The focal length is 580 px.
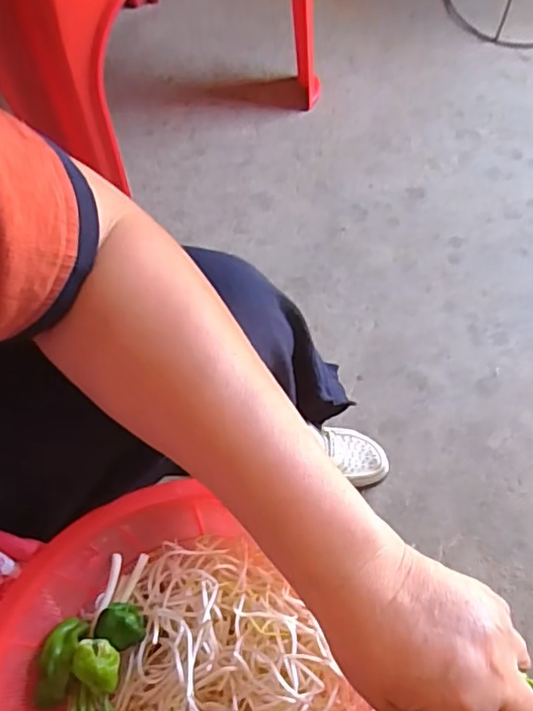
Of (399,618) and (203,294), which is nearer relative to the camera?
(399,618)

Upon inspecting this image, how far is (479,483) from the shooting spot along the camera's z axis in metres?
0.806

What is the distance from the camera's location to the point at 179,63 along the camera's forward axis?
3.952 ft

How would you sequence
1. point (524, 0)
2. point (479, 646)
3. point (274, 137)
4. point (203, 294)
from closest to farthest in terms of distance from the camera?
point (479, 646) < point (203, 294) < point (274, 137) < point (524, 0)

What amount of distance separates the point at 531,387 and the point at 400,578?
0.709m

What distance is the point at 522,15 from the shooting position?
125.1 cm

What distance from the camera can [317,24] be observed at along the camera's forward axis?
49.13 inches

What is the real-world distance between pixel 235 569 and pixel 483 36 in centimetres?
120.6

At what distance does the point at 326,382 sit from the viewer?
522mm

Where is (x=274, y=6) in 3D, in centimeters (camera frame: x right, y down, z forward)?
(2.4, -62.5, 128.1)

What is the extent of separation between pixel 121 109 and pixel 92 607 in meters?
0.942

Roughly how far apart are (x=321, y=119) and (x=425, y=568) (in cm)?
100.5

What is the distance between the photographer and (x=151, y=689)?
0.386m

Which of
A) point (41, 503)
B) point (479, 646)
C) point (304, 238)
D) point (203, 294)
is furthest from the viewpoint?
point (304, 238)

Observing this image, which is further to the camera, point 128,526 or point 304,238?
point 304,238

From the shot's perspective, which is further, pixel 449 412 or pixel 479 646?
pixel 449 412

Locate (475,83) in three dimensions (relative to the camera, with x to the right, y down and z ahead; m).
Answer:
(0.389, -0.468, 1.173)

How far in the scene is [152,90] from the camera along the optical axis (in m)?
1.164

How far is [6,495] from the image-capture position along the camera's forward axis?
0.410m

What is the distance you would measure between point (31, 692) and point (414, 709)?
0.288 meters

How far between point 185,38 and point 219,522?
1058 mm

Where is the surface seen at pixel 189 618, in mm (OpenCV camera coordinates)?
(-58, 201, 409)

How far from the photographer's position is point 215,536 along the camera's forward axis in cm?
44.9
